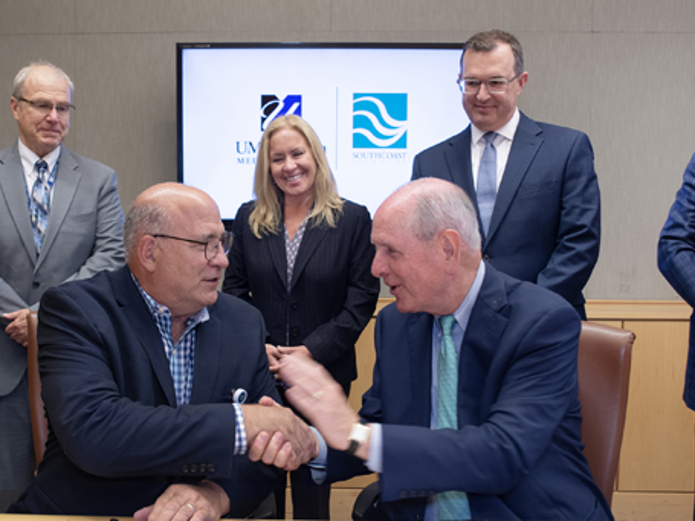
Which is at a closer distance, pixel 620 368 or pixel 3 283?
pixel 620 368

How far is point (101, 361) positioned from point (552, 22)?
339 centimetres

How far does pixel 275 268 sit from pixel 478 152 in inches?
34.3

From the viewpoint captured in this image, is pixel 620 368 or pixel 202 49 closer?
pixel 620 368

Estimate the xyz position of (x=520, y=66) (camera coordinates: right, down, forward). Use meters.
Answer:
(0.62, -0.70, 2.50)

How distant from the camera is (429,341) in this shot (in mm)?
1676

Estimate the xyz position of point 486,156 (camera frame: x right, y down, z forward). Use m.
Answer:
(0.51, -0.38, 2.55)

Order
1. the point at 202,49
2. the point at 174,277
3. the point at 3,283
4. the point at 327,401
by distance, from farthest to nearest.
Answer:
the point at 202,49
the point at 3,283
the point at 174,277
the point at 327,401

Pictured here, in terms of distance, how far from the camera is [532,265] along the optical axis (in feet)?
8.02

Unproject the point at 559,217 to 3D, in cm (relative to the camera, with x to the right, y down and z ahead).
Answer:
(75, -15, 249)

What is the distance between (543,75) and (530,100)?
149 millimetres

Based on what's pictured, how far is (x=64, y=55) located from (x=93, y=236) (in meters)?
1.84

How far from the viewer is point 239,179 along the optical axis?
12.7 feet

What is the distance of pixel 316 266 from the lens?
2591mm

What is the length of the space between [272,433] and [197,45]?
112 inches

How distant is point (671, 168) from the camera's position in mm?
4073

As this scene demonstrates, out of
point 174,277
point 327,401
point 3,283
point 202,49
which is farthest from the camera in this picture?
point 202,49

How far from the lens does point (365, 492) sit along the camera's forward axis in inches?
73.4

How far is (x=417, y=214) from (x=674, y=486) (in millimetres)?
2833

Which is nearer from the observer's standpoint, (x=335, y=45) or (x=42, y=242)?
(x=42, y=242)

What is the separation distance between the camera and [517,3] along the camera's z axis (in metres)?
3.98

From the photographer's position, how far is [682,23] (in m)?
4.02

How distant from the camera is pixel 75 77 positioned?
4.00m
